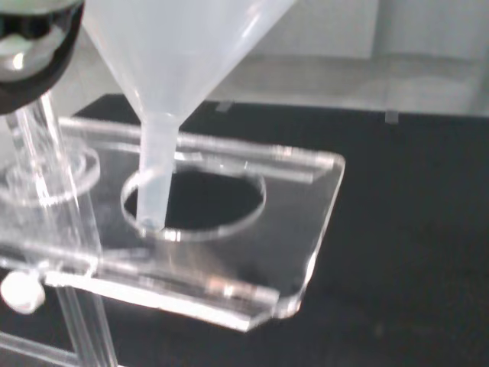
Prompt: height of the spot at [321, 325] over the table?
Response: 0.0 cm

